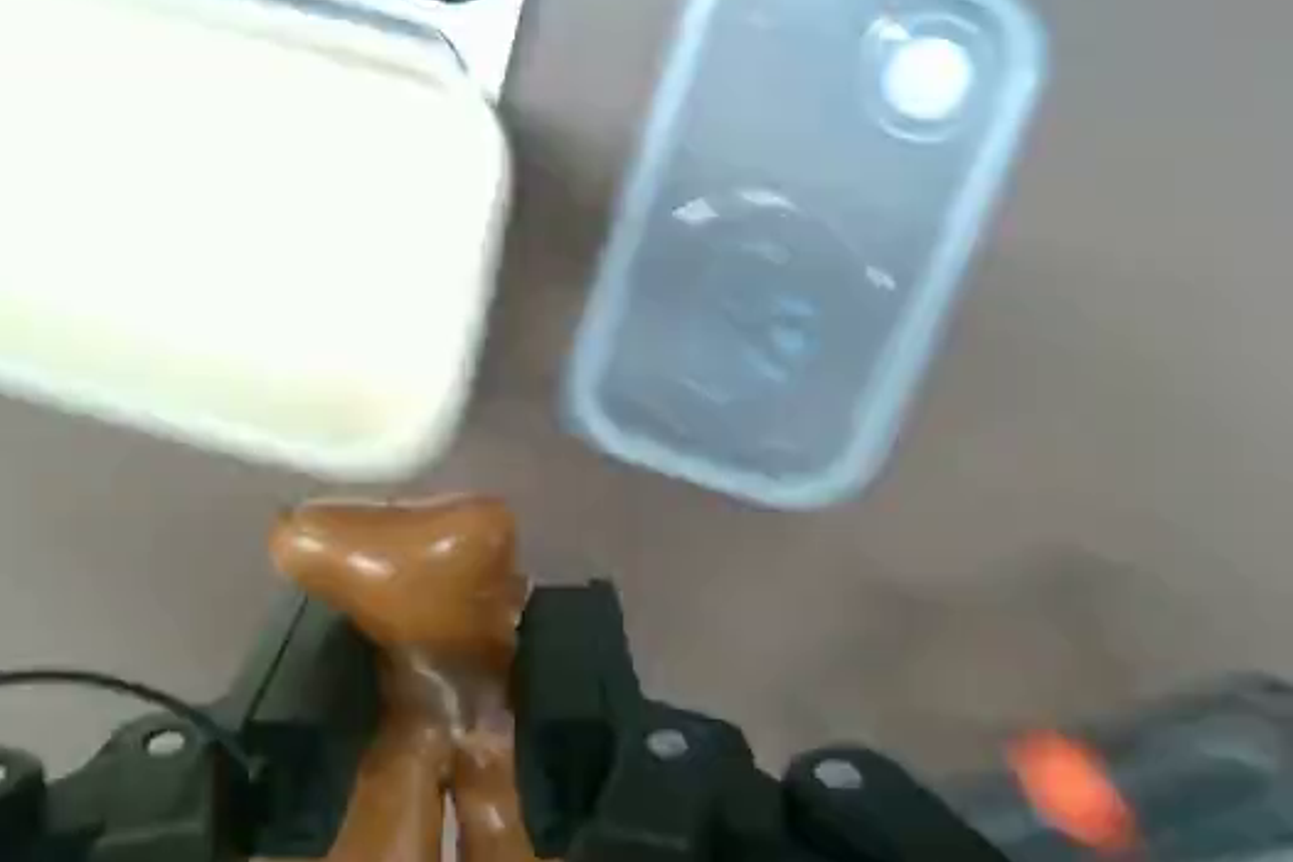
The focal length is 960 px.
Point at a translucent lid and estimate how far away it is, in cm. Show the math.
Position in the image: (845, 92)
Endpoints: (635, 162), (960, 269)
Apparent size = √((960 − 635)² + (269 − 162)²) = 342 px
Physical size ≈ 11.7 cm
Depth = focal length × physical size ÷ apparent size = 960 × 11.7 ÷ 342 = 32.8 cm
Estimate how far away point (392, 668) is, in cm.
12.7
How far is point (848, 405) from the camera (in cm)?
34.2
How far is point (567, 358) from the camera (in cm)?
35.2
